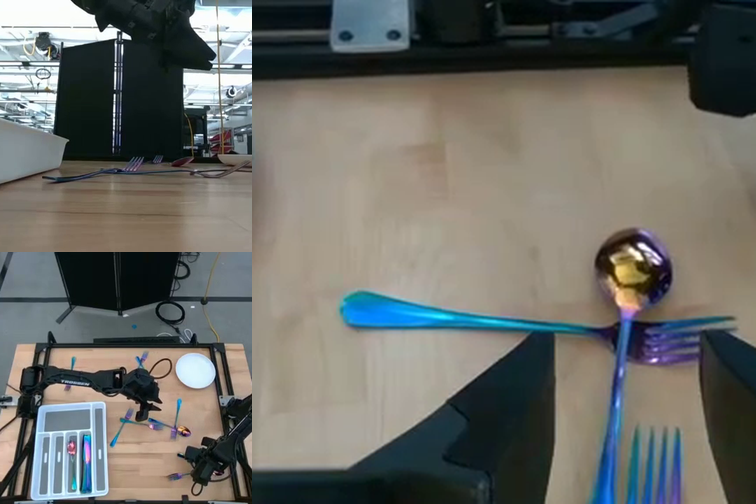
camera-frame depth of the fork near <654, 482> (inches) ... 10.0
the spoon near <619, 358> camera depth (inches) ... 11.1
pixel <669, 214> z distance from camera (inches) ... 13.5
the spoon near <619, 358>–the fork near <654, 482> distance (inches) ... 2.4
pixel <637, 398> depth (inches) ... 10.9
